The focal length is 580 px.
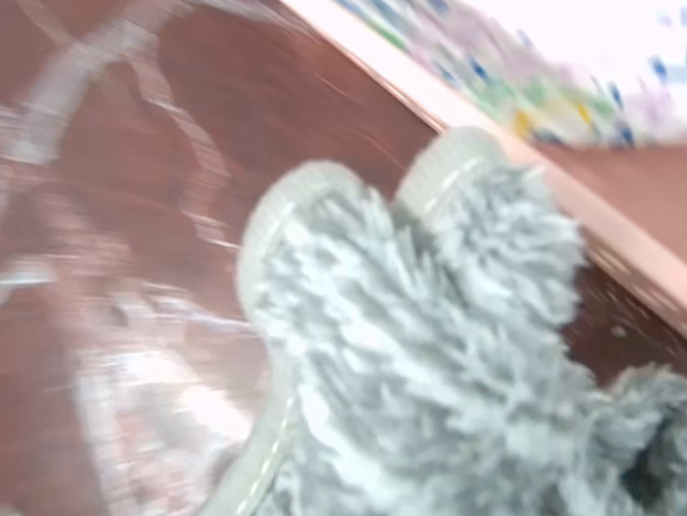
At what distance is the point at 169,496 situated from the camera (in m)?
0.20

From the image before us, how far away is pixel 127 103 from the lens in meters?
0.22

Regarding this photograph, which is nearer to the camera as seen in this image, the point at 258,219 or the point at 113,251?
the point at 258,219

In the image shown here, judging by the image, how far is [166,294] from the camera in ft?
0.69

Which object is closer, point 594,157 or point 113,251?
point 594,157

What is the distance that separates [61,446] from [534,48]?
7.95 inches

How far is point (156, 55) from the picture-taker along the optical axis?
0.709ft

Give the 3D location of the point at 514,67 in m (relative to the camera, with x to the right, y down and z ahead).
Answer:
(0.055, -0.057, 0.179)

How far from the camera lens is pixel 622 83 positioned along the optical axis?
0.17 metres

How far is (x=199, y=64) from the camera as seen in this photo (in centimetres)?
21.2

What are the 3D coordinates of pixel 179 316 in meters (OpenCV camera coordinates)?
(-0.055, 0.018, 0.208)

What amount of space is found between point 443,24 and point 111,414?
16.7 cm

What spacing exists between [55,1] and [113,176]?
69 mm

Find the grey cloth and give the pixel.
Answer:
[428,362]

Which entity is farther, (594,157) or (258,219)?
(594,157)

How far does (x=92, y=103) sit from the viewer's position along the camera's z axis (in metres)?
0.22

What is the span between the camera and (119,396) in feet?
0.69

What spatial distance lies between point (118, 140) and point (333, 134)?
79mm
